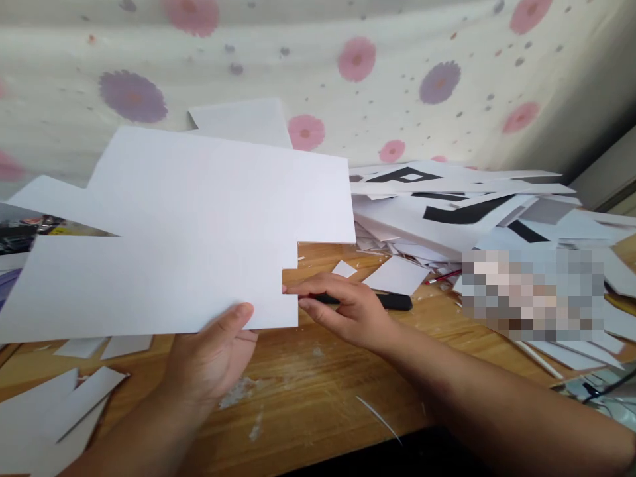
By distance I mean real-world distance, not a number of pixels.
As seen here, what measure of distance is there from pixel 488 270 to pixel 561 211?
27.5 cm

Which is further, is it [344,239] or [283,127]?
[283,127]

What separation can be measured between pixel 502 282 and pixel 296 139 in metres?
0.54

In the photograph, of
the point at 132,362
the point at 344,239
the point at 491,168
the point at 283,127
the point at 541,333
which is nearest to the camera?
the point at 344,239

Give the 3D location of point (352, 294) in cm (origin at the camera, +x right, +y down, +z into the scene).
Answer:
(3.2, 6.8, 19.0)

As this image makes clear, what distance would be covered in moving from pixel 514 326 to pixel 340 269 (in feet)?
0.97

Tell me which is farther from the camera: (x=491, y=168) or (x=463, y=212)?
(x=491, y=168)

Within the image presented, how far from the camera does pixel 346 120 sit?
0.47 metres

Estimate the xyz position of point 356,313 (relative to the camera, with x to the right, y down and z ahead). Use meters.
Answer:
(0.034, 0.090, 0.189)

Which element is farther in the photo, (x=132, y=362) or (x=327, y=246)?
(x=327, y=246)

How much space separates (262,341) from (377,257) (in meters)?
0.28

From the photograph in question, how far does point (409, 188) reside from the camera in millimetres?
430

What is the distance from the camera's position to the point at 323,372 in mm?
254

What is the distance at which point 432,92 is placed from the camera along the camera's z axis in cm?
46.7

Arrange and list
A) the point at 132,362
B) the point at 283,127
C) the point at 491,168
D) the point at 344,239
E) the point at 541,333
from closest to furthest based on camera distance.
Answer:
the point at 344,239
the point at 132,362
the point at 541,333
the point at 283,127
the point at 491,168

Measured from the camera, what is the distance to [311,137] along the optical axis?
0.48 metres

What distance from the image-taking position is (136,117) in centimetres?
37.7

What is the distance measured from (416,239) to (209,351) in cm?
32.8

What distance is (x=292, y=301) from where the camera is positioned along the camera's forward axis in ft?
0.66

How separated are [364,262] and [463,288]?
177 mm

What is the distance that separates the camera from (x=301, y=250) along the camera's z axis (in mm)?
440

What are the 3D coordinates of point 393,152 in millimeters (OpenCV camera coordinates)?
(208, -314, 573)

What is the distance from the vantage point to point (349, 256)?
0.42m
